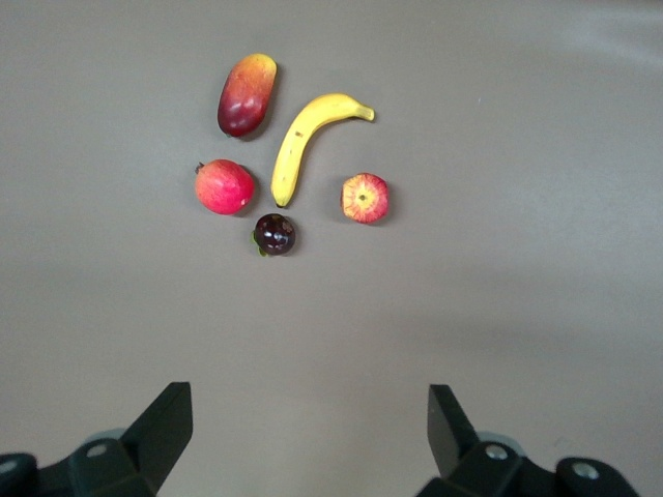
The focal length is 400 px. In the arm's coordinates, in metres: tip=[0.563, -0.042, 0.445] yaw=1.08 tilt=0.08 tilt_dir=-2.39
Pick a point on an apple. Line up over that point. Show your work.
Apple: at (366, 198)
Where the gripper would land: (351, 275)
Error right in the picture ~ 0.023 m
Error up in the picture ~ 0.111 m
Picture right, in the arm's axes = (cos(yaw), sin(yaw)) = (cos(1.08), sin(1.08)) = (0.471, 0.882)
Picture up, in the arm's axes = (-sin(yaw), cos(yaw)) = (-0.882, 0.471)
Move = error right * picture right + error up * picture up = 0.023 * (0.471, 0.882) + 0.111 * (-0.882, 0.471) = (-0.087, 0.073) m
Target = tip + move = (0.563, -0.042) + (-0.087, 0.073) = (0.476, 0.031) m
Length of the move = sqrt((-0.087)**2 + 0.073**2) = 0.114 m
Lined up already (within 0.02 m)? 0.114 >= 0.02, so no
